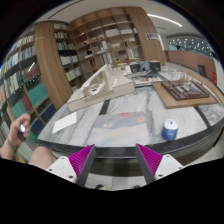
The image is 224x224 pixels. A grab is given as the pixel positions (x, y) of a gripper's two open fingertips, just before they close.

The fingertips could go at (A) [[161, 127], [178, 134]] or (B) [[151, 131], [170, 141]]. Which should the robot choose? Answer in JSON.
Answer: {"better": "A", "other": "slips"}

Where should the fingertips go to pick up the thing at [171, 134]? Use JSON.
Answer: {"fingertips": [[160, 128], [179, 134]]}

